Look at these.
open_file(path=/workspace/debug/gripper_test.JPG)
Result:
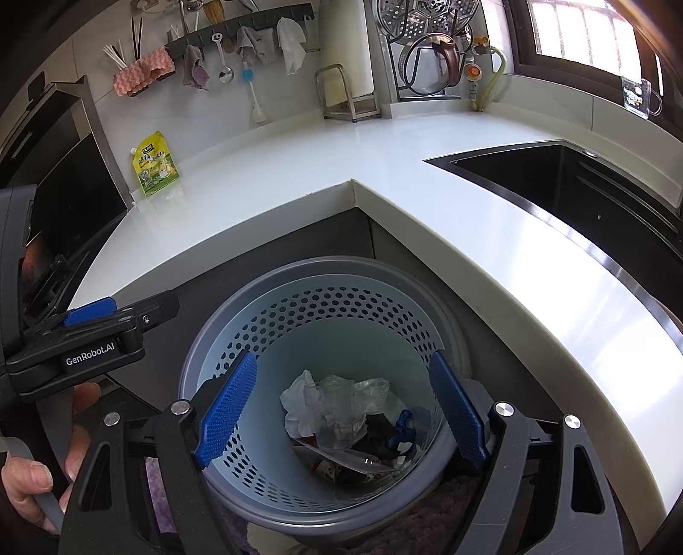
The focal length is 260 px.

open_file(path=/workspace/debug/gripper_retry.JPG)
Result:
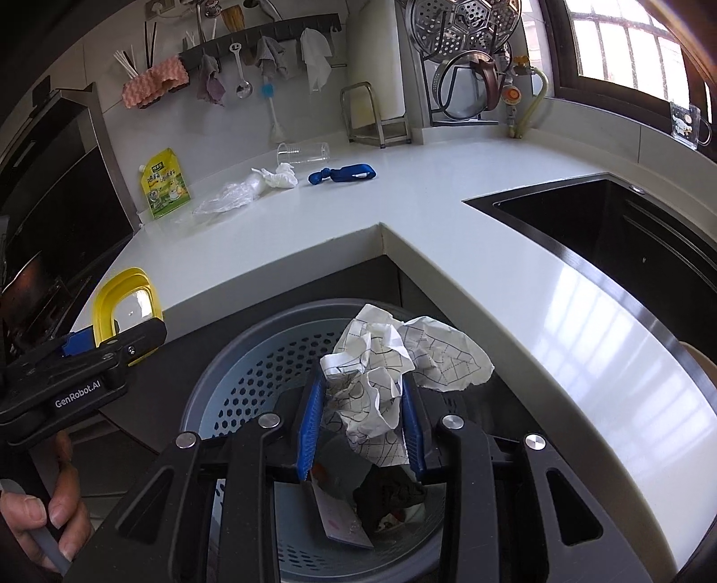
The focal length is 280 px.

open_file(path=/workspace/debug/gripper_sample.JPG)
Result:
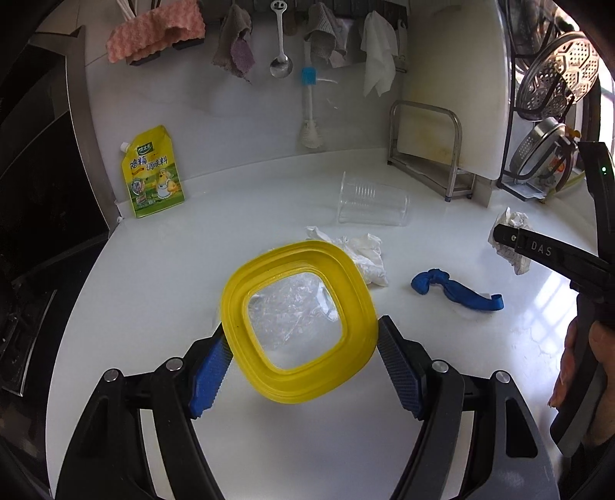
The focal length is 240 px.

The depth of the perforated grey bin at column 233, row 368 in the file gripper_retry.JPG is 26.1 centimeters.
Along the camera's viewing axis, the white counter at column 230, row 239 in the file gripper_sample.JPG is 31.9 centimeters out.
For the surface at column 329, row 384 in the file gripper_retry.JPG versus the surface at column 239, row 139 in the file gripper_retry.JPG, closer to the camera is the surface at column 329, row 384 in the file gripper_retry.JPG.
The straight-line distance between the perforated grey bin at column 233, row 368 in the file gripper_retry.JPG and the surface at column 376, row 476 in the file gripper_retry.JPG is 25.9 centimeters.
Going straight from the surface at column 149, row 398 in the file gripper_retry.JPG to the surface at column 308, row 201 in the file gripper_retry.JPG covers 33.7 centimeters.
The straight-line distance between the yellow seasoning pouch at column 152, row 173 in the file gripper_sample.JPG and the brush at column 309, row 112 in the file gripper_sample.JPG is 35.2 centimeters.
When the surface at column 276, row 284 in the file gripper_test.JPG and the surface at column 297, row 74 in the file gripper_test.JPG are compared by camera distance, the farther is the surface at column 297, row 74 in the file gripper_test.JPG.
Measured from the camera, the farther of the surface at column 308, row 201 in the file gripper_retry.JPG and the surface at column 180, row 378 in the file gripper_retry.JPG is the surface at column 308, row 201 in the file gripper_retry.JPG.
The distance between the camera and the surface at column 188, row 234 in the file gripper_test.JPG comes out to 27.3 centimeters.
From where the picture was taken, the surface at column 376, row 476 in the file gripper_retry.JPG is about 35.2 centimeters away.
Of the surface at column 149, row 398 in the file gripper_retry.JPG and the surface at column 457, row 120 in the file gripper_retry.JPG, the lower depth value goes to the surface at column 149, row 398 in the file gripper_retry.JPG.
